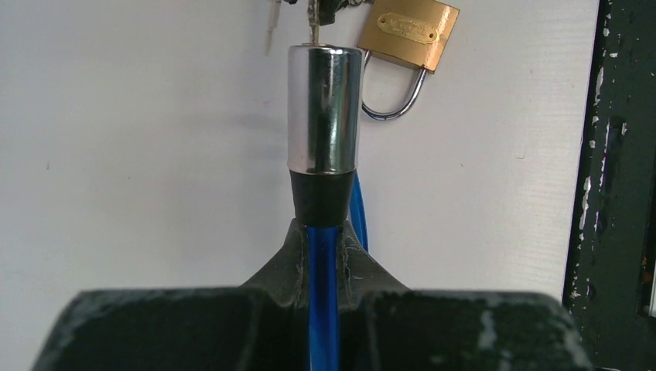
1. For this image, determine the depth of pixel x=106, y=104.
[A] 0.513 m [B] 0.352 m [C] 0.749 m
B
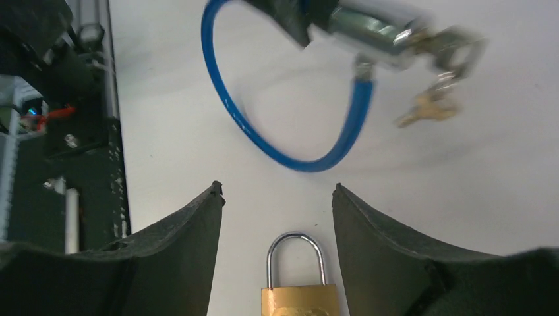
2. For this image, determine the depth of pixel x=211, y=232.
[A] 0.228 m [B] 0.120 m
B
